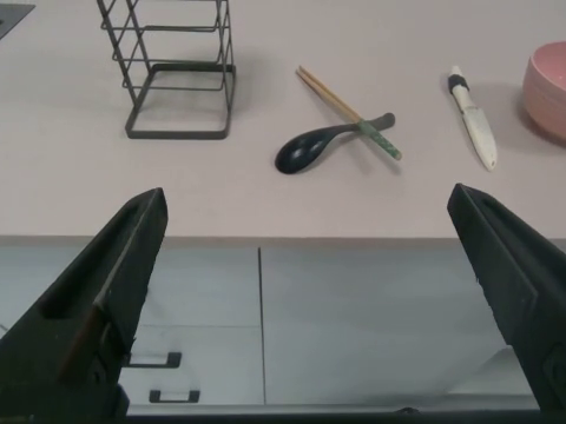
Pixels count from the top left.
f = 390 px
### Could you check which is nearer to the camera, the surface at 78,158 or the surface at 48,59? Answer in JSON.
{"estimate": "surface at 78,158"}

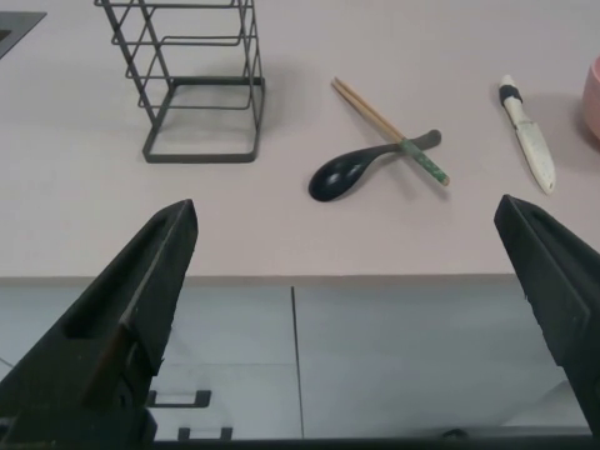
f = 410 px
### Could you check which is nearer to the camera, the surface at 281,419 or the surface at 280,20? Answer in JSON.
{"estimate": "surface at 280,20"}

